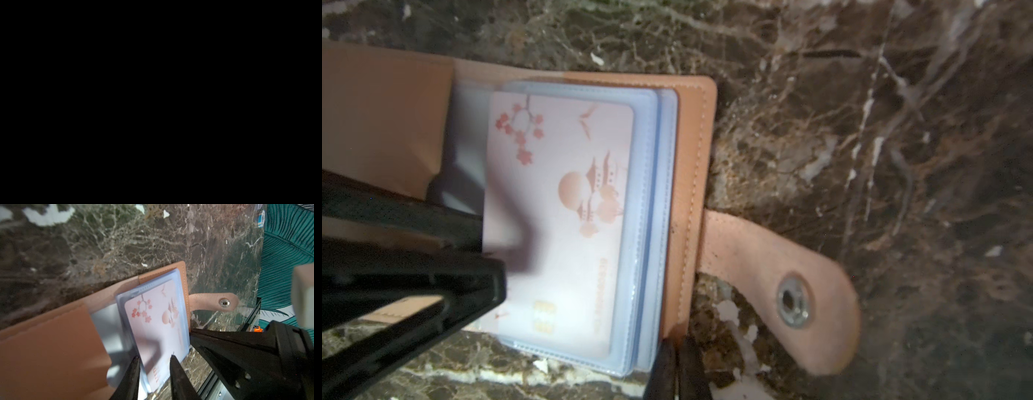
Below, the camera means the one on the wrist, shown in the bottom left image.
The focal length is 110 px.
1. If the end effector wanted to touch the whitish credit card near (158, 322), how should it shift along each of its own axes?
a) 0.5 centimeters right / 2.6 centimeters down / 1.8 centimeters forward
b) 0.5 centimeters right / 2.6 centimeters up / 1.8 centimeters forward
b) 0.5 centimeters right / 2.6 centimeters up / 1.8 centimeters forward
